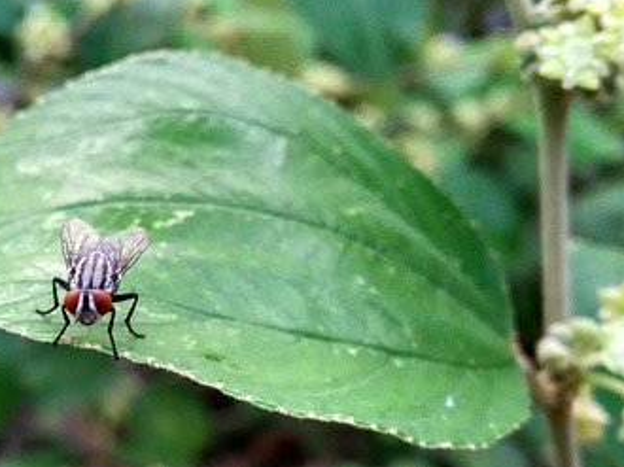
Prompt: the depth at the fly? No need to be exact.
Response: about 5in

